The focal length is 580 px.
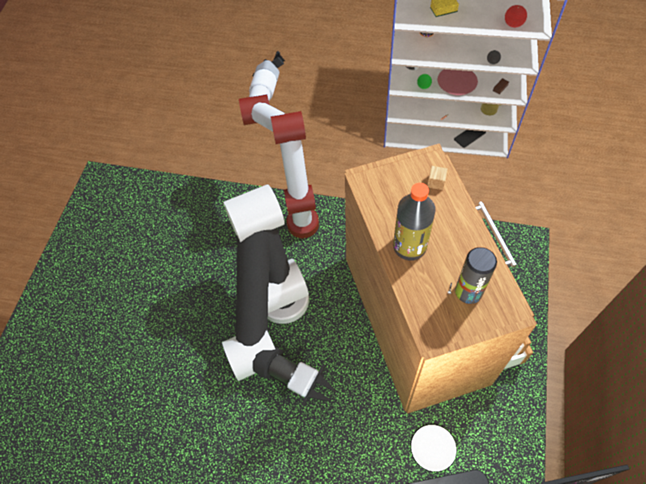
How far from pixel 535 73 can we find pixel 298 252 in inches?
55.57

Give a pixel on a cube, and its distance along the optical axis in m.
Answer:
(437, 177), 1.216 m

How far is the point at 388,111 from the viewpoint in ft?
9.199

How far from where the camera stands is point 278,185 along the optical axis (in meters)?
2.848

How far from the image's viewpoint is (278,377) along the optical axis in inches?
54.58

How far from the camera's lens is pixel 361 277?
1461 millimetres

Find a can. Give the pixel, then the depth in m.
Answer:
[476,274], 1.003 m

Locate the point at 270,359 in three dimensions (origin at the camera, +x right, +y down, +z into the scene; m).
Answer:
(-0.124, 0.280, 1.394)

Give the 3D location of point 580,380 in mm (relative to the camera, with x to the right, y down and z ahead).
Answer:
(941, 507, 2137)

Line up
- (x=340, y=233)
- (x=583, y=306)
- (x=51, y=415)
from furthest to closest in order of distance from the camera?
(x=583, y=306)
(x=340, y=233)
(x=51, y=415)

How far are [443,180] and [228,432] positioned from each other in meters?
0.780

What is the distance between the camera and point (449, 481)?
1317 mm

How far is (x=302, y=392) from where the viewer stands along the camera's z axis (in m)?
1.346

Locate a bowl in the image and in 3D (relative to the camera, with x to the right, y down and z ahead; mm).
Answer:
(434, 448), at (259, 481, 1360)

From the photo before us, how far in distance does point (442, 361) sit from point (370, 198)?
0.369 m

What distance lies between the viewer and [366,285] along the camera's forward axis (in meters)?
1.425

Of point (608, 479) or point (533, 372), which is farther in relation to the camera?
point (608, 479)

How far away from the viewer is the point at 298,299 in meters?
1.486

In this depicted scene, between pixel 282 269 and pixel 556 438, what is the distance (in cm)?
143.3

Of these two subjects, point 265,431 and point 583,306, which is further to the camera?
point 583,306

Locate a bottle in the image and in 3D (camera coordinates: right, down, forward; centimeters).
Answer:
(413, 223), at (16.2, -3.2, 104.2)
